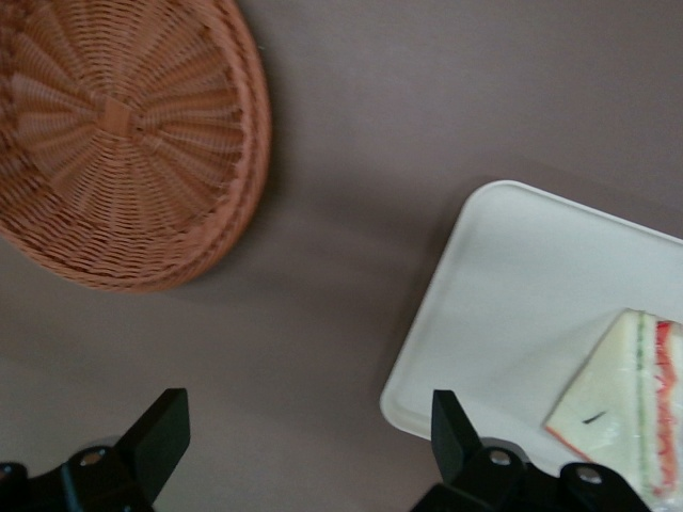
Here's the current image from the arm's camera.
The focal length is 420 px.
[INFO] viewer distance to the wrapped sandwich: 0.371 meters
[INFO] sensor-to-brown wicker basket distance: 0.364 meters
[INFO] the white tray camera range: 0.361 meters
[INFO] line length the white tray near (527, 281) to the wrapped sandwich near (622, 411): 0.149 meters
